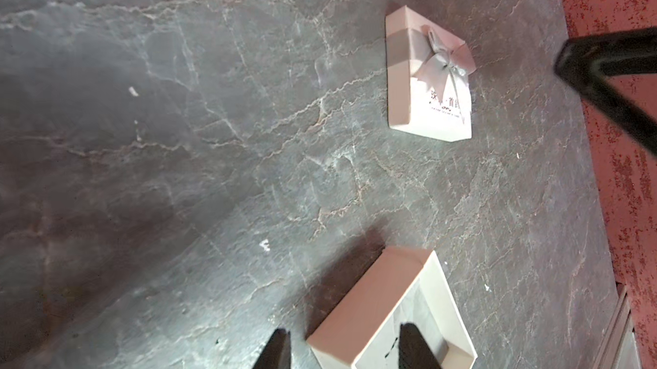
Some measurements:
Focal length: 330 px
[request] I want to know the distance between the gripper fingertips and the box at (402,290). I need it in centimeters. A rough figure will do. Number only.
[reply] 7
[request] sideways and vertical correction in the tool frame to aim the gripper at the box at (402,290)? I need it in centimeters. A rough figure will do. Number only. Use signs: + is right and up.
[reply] 3, -4
